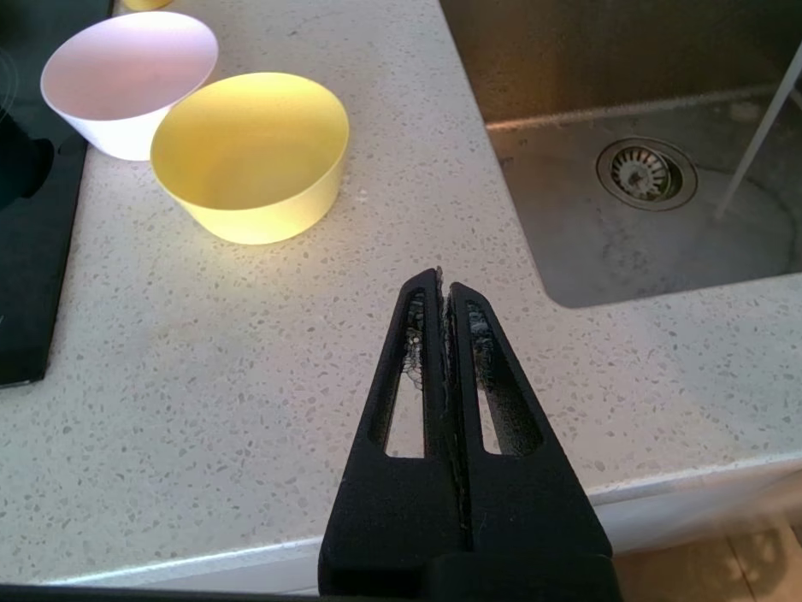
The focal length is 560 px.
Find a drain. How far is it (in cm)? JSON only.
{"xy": [644, 169], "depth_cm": 66.1}
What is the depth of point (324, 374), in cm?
30.6
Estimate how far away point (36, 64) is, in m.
0.46
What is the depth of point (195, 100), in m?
0.36
